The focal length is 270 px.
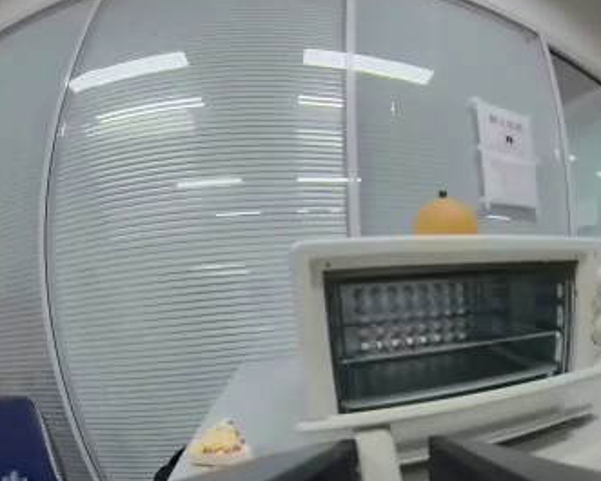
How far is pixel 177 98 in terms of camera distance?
937mm

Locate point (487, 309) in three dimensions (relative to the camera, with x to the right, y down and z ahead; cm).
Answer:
(34.8, 12.0, 42.0)

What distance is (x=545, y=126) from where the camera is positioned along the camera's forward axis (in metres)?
0.97

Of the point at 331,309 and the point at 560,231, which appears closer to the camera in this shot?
the point at 331,309

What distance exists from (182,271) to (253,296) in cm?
23.0

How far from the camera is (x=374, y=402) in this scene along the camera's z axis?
0.26m

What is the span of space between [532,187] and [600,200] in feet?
2.34

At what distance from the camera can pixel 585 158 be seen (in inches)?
40.36

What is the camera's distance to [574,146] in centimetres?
102.7

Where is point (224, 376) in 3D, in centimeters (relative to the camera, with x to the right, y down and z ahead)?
(-25.9, 40.7, 80.9)

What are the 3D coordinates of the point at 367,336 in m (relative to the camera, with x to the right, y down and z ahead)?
(0.117, 0.175, 0.467)

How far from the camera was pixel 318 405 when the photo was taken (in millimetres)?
238

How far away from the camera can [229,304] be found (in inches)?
33.22

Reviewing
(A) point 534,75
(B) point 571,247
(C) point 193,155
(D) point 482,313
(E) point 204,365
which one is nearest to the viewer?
(B) point 571,247

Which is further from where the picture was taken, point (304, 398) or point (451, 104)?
point (451, 104)

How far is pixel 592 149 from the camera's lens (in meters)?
1.04

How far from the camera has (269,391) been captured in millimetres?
546

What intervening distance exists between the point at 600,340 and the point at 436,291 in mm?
292

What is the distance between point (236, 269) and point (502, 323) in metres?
0.73

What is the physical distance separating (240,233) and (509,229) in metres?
1.00

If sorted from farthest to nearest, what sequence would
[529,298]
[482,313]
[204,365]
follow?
1. [204,365]
2. [482,313]
3. [529,298]

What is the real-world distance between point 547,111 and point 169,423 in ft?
6.79
